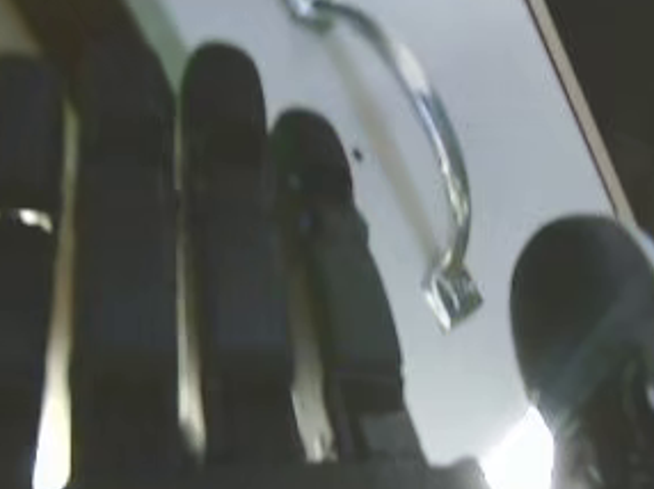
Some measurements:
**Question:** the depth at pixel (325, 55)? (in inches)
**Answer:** 10 inches

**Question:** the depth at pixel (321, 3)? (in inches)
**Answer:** 10 inches

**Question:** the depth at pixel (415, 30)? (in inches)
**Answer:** 13 inches

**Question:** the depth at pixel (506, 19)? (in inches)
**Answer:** 16 inches

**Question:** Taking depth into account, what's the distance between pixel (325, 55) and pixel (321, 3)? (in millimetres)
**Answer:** 18 millimetres

